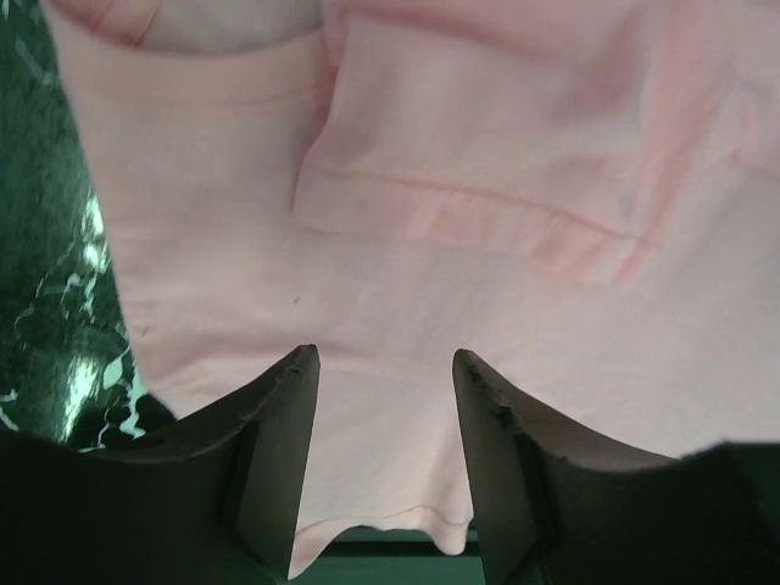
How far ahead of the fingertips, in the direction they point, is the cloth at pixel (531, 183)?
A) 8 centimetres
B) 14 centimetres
A
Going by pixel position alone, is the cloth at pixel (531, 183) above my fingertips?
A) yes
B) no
A
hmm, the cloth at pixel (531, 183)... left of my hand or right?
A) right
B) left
A
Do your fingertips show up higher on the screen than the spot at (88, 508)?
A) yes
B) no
A
